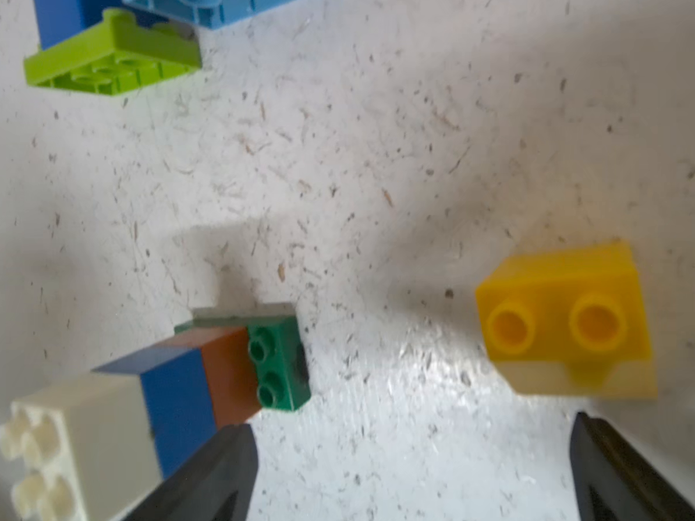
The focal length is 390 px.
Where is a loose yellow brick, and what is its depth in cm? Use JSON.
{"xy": [564, 320], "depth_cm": 7.9}
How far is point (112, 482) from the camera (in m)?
0.108
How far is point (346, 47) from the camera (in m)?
0.127
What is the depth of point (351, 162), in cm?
13.1
